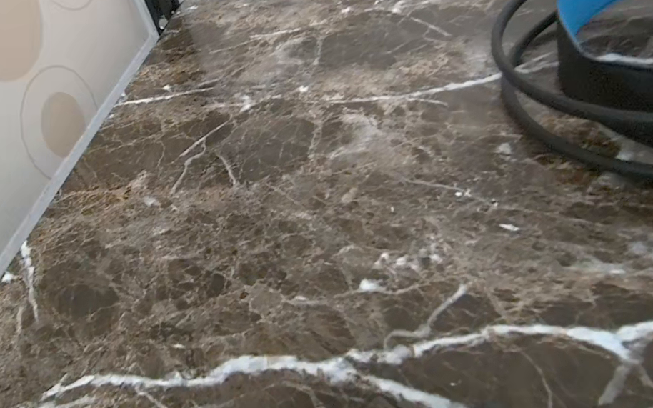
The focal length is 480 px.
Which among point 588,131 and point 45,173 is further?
point 45,173

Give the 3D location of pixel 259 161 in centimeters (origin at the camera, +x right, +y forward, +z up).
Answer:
(-4.5, 30.4, 2.6)

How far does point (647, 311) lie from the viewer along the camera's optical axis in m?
0.212

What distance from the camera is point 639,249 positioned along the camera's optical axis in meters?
0.229

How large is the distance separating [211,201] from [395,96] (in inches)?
5.32

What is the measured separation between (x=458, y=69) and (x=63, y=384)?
28.8 cm

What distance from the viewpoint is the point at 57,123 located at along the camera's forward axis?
401 mm

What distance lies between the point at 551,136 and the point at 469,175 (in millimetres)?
42

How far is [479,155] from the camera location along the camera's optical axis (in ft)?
0.908

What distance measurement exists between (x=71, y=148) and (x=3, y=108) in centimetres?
8.2

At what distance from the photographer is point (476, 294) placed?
0.226 metres

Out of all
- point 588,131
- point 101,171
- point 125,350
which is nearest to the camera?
point 125,350

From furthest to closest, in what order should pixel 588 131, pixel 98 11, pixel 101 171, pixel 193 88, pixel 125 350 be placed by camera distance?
pixel 98 11 > pixel 193 88 > pixel 101 171 > pixel 588 131 > pixel 125 350

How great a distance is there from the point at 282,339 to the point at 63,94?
1.081 ft

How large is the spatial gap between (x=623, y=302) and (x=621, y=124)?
0.067 meters

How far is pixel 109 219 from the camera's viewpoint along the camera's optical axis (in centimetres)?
29.3

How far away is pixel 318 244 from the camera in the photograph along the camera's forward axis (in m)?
0.254

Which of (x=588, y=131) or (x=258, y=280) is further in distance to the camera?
(x=588, y=131)

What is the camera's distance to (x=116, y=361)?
227 millimetres

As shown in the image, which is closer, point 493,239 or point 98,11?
point 493,239

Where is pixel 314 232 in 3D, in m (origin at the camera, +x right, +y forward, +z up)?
(-0.009, 0.260, -0.013)

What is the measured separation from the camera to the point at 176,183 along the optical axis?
0.304m

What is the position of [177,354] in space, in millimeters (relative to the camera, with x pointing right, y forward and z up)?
(-72, 226, -66)
